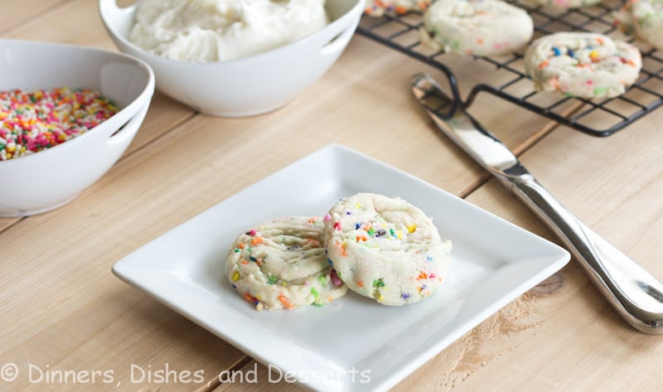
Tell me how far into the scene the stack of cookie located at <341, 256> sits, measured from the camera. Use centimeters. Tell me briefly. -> Approximately 49.1 cm.
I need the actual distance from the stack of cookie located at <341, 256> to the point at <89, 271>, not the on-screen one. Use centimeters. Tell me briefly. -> Somewhere around 13.7 cm.
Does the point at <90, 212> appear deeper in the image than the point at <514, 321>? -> Yes.
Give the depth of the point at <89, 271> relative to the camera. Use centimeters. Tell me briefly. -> About 55.6 cm.
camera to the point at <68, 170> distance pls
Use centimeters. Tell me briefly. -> Somewhere near 56.0 cm.
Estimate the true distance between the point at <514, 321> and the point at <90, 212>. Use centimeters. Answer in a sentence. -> They're about 22.5 cm apart.
